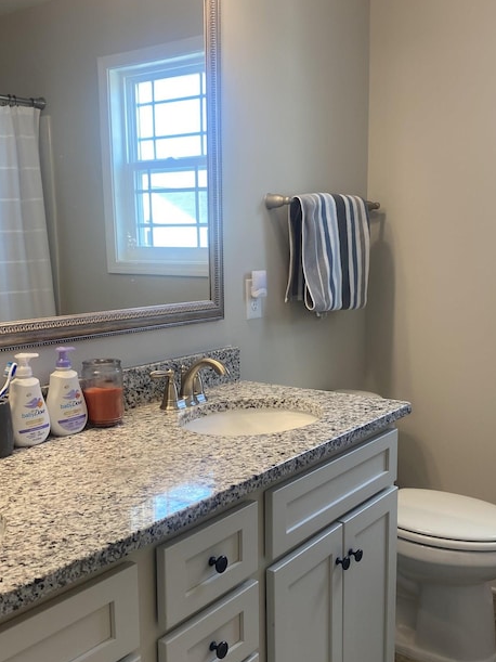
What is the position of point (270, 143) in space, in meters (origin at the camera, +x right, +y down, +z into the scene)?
(0.07, -0.57, 2.16)

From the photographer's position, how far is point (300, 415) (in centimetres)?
179

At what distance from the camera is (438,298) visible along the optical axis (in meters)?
2.61

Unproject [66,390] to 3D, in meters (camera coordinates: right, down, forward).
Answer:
(-0.38, 0.13, 1.47)

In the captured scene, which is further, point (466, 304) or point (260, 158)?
point (466, 304)

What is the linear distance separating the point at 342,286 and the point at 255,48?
2.58 feet

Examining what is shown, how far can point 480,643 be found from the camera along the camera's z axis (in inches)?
82.5

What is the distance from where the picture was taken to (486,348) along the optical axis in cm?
251

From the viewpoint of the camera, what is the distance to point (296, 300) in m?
2.34

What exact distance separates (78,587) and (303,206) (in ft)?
4.95

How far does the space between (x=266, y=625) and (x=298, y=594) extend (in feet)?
0.35

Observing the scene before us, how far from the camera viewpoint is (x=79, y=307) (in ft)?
5.29

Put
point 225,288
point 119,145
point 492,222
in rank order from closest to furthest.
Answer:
point 119,145, point 225,288, point 492,222

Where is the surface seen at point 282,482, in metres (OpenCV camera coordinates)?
(0.07, 0.29, 1.33)

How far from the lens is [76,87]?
5.25 ft

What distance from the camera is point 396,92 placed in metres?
2.62

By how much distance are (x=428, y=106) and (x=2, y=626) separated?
228 centimetres

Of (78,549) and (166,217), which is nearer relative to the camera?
(78,549)

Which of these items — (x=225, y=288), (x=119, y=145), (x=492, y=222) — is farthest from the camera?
(x=492, y=222)

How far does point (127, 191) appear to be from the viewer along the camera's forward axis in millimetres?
1748

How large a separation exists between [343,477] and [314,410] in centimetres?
24

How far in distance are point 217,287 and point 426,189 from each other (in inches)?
40.3
